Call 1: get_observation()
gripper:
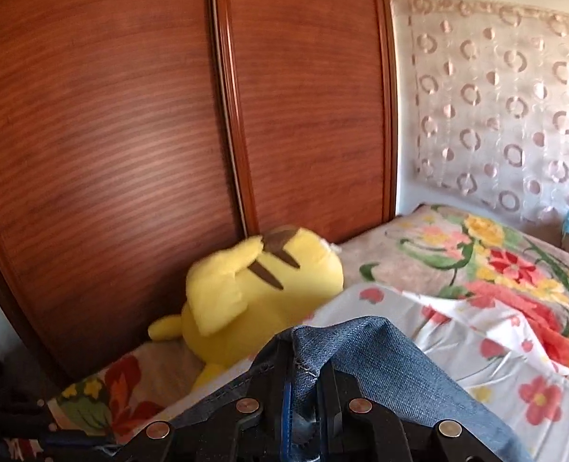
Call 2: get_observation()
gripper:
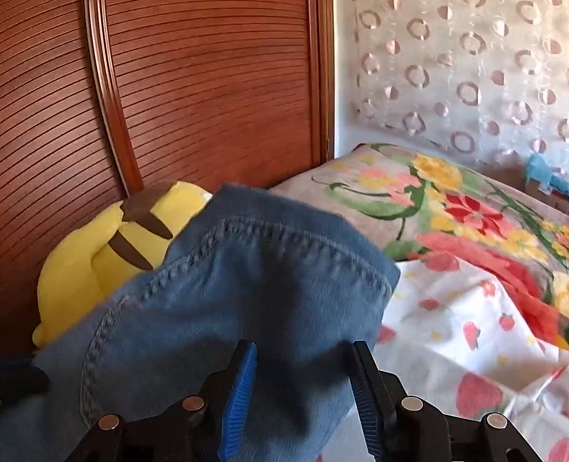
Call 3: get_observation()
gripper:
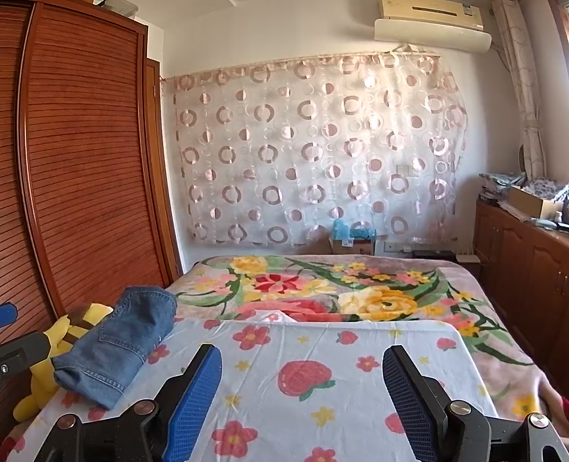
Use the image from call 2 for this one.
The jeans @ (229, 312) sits 15 centimetres from the camera.
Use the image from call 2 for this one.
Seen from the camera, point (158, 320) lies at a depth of 15 centimetres.
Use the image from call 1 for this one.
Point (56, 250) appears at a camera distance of 55 centimetres.
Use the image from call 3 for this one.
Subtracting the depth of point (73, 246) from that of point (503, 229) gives 60 centimetres.
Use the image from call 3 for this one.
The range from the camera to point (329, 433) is 28 centimetres.
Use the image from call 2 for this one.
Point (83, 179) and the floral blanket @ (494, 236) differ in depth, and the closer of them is point (83, 179).
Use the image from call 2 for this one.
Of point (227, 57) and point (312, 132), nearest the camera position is point (227, 57).
